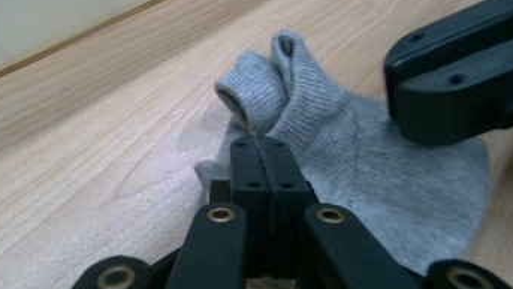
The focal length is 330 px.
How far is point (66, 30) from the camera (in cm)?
15.6
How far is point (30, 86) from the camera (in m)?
0.146
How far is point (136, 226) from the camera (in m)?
0.112
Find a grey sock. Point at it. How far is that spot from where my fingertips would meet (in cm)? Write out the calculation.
Where the fingertips would meet: at (252, 167), depth ~ 11.4 cm
Grey sock: at (362, 151), depth ~ 10.8 cm
Ahead = object depth - fingertip depth = 10.8 - 11.4 = -0.6 cm
Right of the fingertips ~ 3.6 cm
Down from the fingertips ~ -0.5 cm
Distance = sqrt(ahead**2 + right**2 + down**2) = sqrt((-0.6)**2 + 3.6**2 + (-0.5)**2) = 3.7 cm
